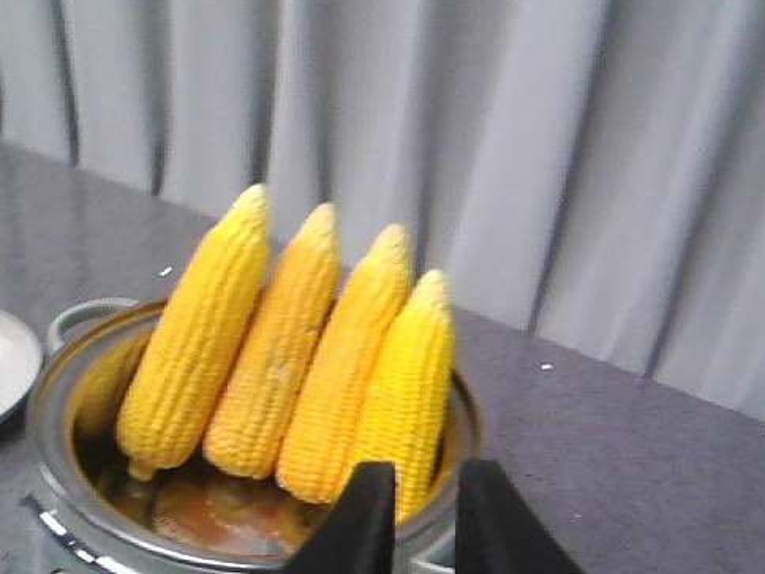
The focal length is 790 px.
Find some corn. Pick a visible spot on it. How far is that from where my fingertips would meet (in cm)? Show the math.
Where the fingertips would meet: pixel (429, 522), depth ≈ 12.0 cm
Corn: pixel (188, 356), depth ≈ 44.6 cm
Ahead = object depth - fingertip depth = 44.6 - 12.0 = 32.6 cm
Right of the fingertips ≈ -13.5 cm
Down from the fingertips ≈ -1.3 cm
Total distance = √(ahead² + right² + down²) = √(32.6² + (-13.5)² + (-1.3)²) = 35.3 cm
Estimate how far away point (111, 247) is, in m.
0.811
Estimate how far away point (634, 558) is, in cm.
56.3
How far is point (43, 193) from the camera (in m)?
0.885
